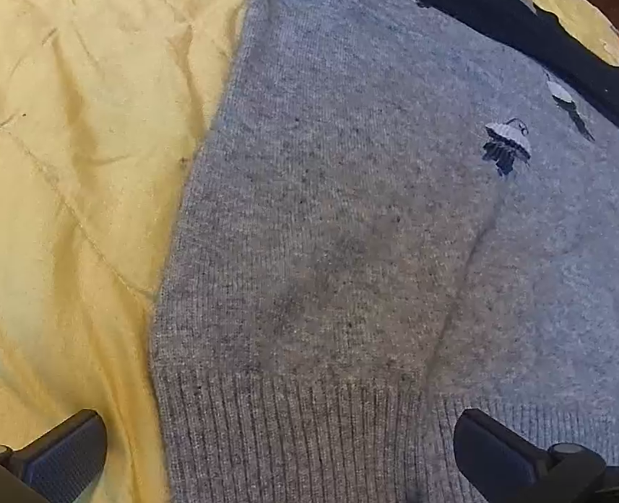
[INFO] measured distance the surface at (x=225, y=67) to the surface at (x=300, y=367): 14.5cm
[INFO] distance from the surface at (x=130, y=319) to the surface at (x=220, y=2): 18.9cm
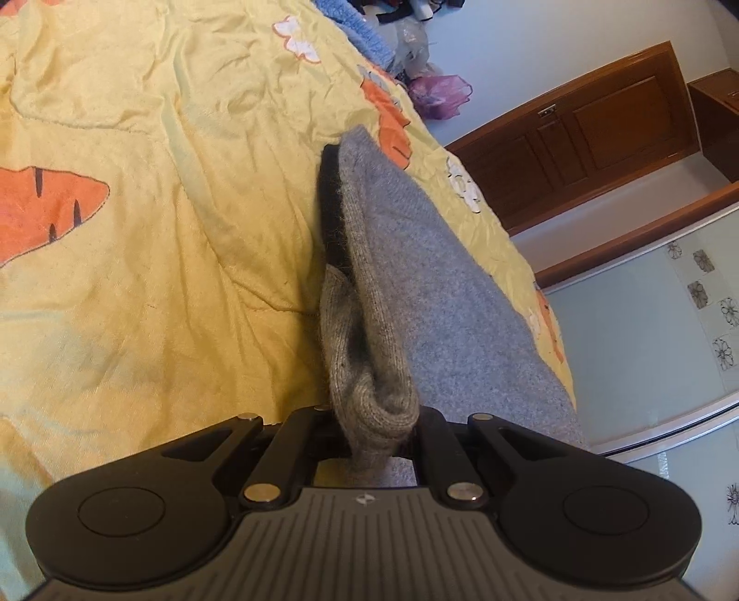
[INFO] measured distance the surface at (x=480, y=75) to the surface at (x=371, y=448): 222.0cm
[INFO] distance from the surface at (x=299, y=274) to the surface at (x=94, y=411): 12.5cm
